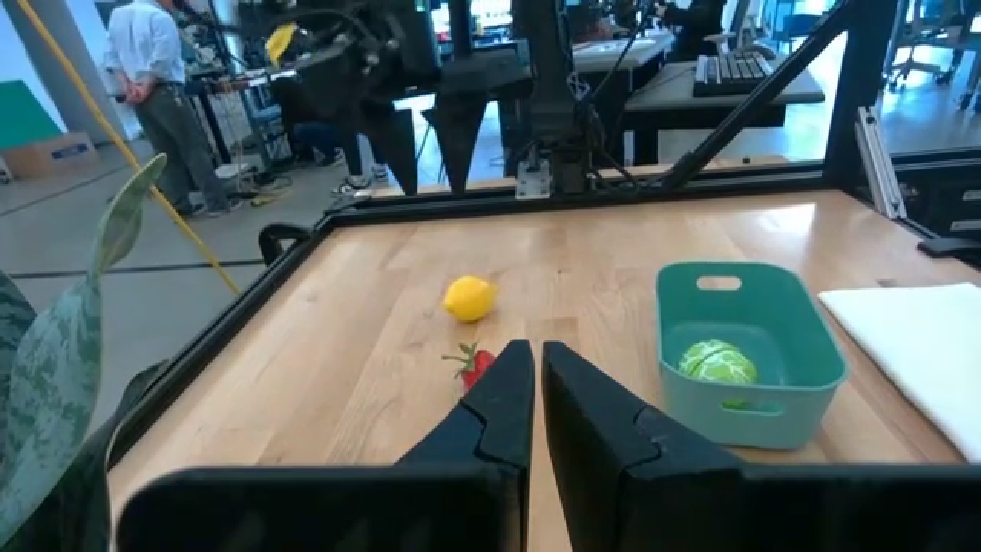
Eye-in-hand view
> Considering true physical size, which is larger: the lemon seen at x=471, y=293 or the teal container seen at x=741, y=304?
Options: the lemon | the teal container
the teal container
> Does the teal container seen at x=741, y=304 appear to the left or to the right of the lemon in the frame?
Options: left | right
right
